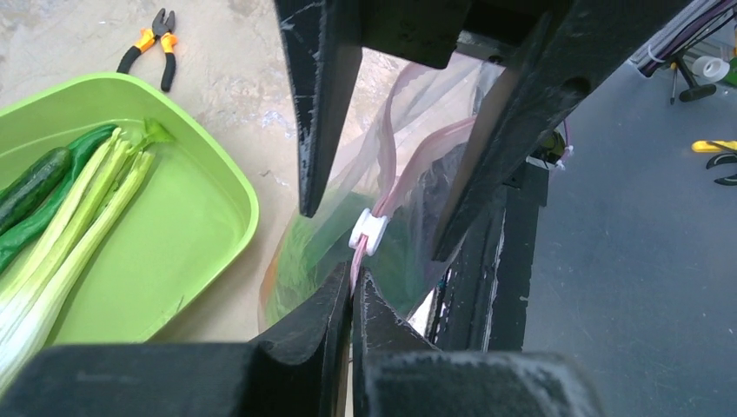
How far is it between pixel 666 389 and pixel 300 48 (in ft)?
2.003

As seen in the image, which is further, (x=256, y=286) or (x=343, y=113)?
(x=256, y=286)

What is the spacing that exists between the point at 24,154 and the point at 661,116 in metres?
0.950

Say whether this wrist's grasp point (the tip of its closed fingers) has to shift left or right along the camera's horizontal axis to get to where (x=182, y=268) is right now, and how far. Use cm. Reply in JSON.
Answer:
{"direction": "left", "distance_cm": 21.1}

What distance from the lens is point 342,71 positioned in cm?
12.9

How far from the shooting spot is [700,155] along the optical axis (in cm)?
64.9

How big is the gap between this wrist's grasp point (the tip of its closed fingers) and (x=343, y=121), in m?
0.061

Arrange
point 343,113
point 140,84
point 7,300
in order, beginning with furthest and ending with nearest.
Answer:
1. point 140,84
2. point 7,300
3. point 343,113

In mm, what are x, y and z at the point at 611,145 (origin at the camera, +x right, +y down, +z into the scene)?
(398, -108, 621)

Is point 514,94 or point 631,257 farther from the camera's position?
point 631,257

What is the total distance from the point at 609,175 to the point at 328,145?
604 millimetres

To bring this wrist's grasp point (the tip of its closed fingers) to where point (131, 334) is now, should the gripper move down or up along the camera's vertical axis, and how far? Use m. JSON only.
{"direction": "down", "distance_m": 0.106}

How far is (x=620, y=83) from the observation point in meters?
0.683

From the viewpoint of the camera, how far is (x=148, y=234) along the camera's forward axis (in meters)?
0.433

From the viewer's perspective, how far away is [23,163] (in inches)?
16.36

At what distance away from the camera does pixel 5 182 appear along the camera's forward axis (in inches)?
16.16

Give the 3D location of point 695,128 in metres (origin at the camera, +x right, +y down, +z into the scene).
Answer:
(0.585, -0.149, 0.673)

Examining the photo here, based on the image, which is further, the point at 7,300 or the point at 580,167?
the point at 580,167

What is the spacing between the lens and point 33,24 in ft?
1.680

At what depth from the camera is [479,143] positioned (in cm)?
12.5

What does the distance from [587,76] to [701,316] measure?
24.69 inches

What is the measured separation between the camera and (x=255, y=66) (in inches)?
21.89

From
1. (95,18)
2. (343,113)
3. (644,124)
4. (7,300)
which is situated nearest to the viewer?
(343,113)

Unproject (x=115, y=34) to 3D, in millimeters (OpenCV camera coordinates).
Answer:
(-370, -252, 531)

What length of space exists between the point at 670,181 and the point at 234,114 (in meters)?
0.697

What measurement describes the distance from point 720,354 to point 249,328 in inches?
24.68

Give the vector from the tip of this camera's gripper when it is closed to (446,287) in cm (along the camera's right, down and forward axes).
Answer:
(10.1, 7.5, 33.3)
